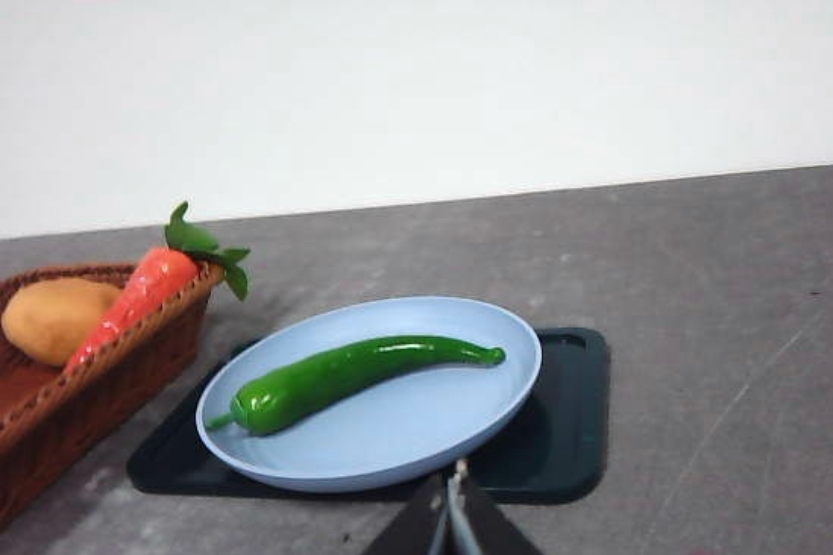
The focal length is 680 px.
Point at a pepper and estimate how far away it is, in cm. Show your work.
Position in the image: (360, 375)
Edges: (211, 419), (462, 341)
Apparent span = sqrt((462 - 211)**2 + (419 - 341)**2) = 263 px
Physical span ~ 15.5 cm
Depth = focal length * physical span / apparent span = 680 * 15.5 / 263 = 40.1 cm
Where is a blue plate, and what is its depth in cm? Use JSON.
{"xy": [408, 442], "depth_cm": 37.3}
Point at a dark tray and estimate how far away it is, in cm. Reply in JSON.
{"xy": [566, 425], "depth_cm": 36.8}
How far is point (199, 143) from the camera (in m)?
0.778
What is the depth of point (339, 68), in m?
0.708
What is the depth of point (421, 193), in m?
0.758
